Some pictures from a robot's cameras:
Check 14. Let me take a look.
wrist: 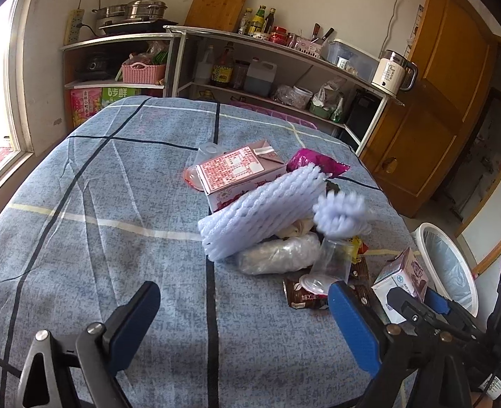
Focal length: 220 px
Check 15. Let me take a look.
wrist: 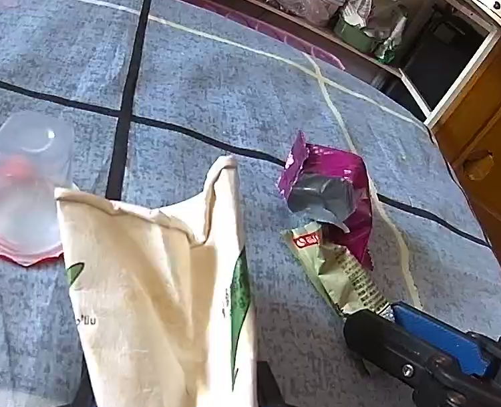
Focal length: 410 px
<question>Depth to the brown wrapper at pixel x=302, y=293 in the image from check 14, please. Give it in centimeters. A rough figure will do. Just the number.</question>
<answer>15</answer>
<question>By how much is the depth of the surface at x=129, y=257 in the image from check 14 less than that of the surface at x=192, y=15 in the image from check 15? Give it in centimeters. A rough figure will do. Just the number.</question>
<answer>20</answer>
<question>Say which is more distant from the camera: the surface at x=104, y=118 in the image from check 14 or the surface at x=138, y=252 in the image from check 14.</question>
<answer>surface at x=104, y=118 in the image from check 14</answer>
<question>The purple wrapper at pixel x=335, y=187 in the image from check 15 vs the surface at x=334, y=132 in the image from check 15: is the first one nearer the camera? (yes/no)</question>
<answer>yes</answer>
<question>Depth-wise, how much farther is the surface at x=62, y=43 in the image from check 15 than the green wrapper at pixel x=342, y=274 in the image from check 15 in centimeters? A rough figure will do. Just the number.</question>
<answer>5</answer>
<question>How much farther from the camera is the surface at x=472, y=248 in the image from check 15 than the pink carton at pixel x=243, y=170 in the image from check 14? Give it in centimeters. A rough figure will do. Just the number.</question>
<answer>13</answer>
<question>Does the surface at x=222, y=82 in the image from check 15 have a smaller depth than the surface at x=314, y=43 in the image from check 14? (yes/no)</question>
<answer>yes</answer>
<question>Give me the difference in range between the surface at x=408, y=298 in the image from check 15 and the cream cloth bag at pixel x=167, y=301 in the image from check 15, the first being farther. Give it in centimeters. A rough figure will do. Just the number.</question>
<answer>11</answer>
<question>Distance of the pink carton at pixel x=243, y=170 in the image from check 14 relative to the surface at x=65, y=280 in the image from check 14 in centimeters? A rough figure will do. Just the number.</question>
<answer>17</answer>
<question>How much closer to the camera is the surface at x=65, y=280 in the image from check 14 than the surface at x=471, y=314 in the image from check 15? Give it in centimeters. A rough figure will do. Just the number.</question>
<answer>13</answer>
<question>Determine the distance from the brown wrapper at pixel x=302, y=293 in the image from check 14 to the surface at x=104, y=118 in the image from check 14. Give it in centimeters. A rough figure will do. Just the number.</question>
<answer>41</answer>
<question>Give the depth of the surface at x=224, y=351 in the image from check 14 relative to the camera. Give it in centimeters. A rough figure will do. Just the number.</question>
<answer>11</answer>
